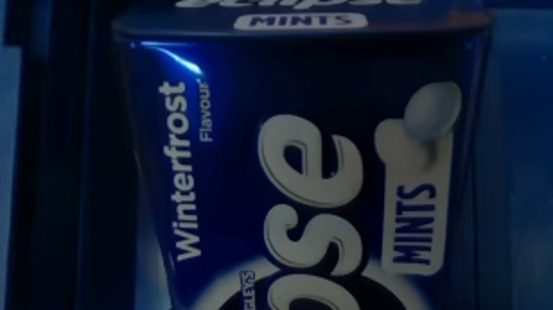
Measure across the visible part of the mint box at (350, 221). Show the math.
Actual size ~ 3.4 cm
Opposite edges: (155, 224), (457, 220)
Size in the image = sqrt((457 - 155)**2 + (224 - 220)**2) = 302 px
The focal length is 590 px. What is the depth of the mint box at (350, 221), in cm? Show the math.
Depth = focal length * actual size / size in the image = 590 * 3.4 / 302 = 6.6 cm
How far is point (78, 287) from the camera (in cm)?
14.9
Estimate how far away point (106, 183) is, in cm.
16.8
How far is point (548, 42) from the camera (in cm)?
20.6
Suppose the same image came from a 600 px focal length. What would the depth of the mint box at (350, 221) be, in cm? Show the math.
Depth = focal length * actual size / size in the image = 600 * 3.4 / 302 = 6.8 cm
